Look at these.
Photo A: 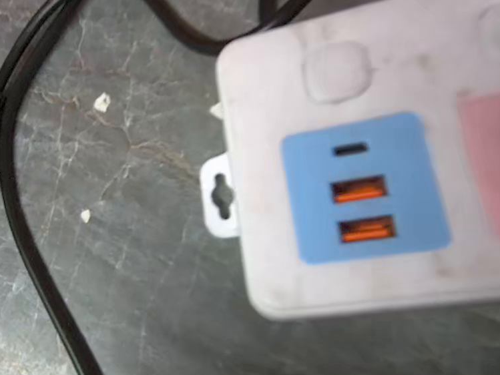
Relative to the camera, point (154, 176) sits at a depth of 16.6 centimeters.
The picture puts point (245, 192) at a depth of 13.2 centimeters.
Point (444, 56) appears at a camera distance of 14.0 centimeters.
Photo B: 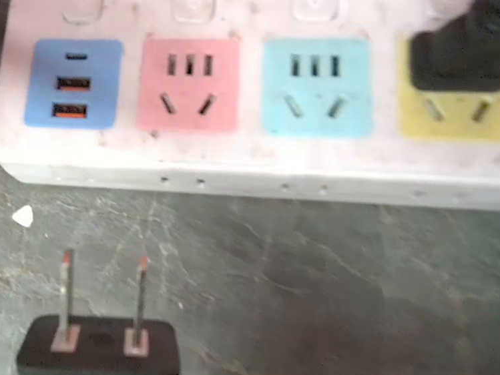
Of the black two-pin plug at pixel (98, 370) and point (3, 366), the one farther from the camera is point (3, 366).
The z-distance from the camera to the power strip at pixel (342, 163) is 15.9 centimeters.
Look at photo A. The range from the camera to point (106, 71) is 17.8 centimeters.
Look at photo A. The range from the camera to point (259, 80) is 14.0 centimeters.
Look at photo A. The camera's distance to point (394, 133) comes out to 13.5 centimeters.
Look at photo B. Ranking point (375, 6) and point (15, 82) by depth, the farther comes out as point (375, 6).
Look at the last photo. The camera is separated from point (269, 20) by 17.2 centimeters.
